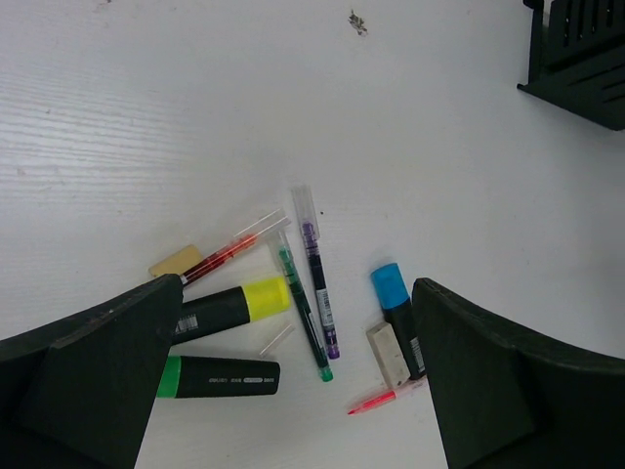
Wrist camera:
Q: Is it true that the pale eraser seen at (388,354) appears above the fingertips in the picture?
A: No.
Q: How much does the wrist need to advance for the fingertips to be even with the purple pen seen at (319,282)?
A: Something like 8.3 cm.
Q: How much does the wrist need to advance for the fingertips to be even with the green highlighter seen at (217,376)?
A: Something like 1.1 cm.
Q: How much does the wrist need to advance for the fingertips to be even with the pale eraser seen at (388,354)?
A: Something like 4.9 cm.
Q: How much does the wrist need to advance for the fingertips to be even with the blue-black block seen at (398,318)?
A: Something like 7.2 cm.
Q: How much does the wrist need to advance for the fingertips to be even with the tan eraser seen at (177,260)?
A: Something like 6.3 cm.
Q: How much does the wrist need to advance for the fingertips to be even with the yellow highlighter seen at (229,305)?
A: Something like 5.0 cm.
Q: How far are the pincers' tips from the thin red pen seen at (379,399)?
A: Close to 22.2 cm.
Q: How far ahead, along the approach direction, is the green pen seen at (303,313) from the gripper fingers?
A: Something like 6.2 cm.
